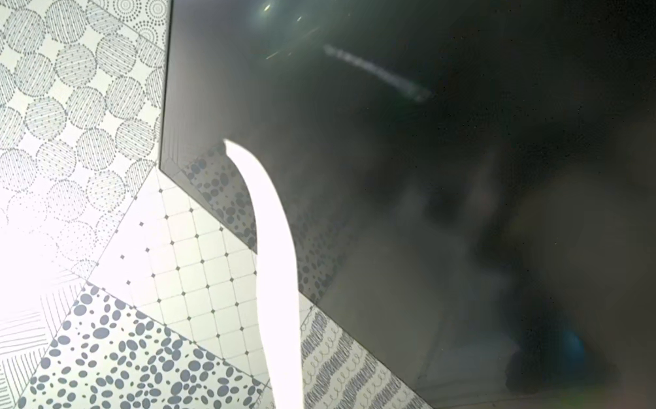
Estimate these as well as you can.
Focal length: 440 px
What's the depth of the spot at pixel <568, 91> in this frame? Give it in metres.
approx. 0.092 m

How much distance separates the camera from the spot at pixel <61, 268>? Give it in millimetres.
approx. 670 mm

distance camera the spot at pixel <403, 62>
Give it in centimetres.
approx. 11.0 cm

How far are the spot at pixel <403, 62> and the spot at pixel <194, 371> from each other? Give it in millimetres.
approx. 735 mm

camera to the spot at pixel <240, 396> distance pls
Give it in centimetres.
approx. 75.5 cm

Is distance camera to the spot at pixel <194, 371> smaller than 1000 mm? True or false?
true

